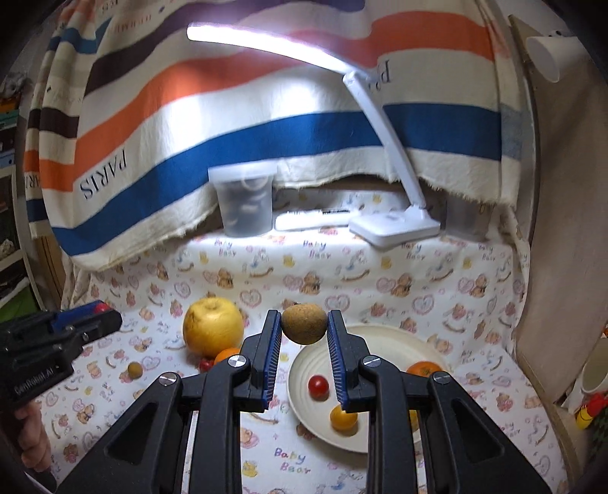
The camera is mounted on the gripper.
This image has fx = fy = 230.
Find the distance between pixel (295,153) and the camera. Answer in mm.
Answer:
It's roughly 318 millimeters from the lens.
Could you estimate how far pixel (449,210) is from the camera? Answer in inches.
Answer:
The depth is 12.2 inches.
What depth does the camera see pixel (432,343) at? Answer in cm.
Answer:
Estimated at 30.7 centimeters.
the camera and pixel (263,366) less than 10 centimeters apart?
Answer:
Yes.
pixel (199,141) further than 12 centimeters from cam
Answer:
Yes.
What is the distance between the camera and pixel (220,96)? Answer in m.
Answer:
Pixel (220,96) sits about 0.293 meters away.
